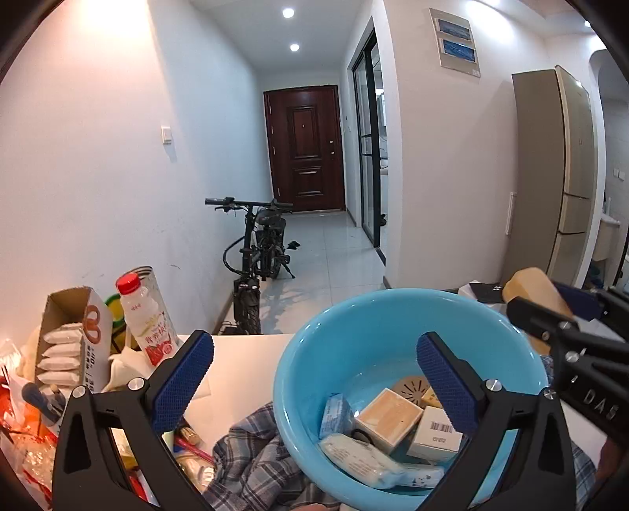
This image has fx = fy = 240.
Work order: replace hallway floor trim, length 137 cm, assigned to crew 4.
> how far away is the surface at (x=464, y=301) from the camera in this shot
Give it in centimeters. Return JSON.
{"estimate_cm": 29}
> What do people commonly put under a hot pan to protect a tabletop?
A trivet
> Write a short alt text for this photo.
A gripper reaches over a cluttered table with a round basin of small packages, in a white-walled home.
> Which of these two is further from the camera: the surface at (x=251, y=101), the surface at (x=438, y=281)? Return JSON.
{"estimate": "surface at (x=251, y=101)"}
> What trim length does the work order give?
137 cm
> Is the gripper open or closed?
The gripper is open, with its two jaws spread wide apart.
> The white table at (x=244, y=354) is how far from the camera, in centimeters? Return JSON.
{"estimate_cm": 40}
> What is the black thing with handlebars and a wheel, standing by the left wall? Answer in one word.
Bicycle
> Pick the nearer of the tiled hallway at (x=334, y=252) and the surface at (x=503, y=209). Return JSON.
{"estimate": "surface at (x=503, y=209)"}
